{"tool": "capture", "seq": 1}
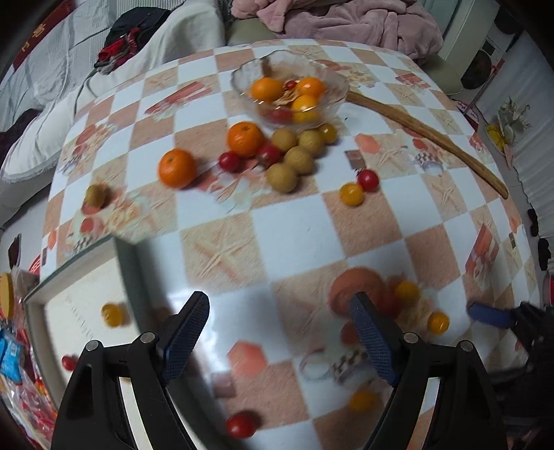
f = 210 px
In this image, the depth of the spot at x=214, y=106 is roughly 23 cm.
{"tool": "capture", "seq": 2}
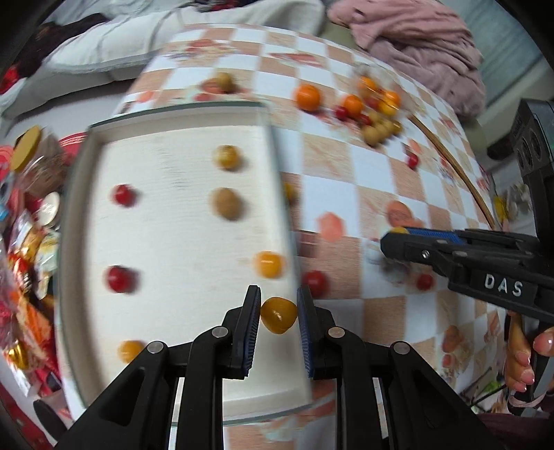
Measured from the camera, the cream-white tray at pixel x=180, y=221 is 18 cm away.
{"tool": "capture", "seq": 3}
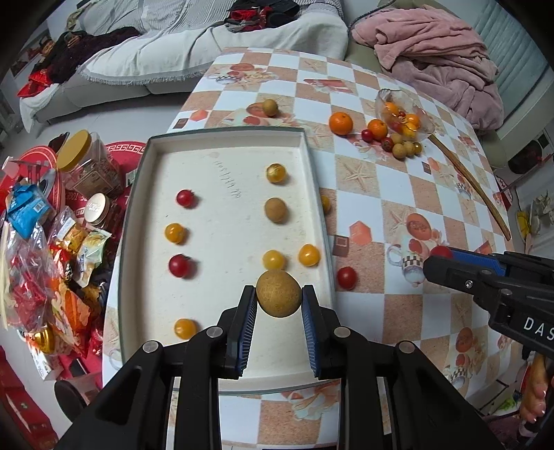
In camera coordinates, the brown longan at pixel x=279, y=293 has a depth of 11 cm.
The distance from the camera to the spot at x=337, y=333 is 8 cm.
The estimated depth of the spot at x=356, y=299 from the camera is 22 cm.
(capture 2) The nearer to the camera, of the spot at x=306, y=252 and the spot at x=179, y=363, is the spot at x=179, y=363.
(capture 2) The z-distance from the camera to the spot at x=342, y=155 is 24 cm.
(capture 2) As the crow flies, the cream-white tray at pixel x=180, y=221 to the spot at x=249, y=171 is 8 cm.
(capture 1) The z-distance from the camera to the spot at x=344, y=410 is 13 cm.
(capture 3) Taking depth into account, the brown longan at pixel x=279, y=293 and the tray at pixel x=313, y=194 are 15 cm apart.
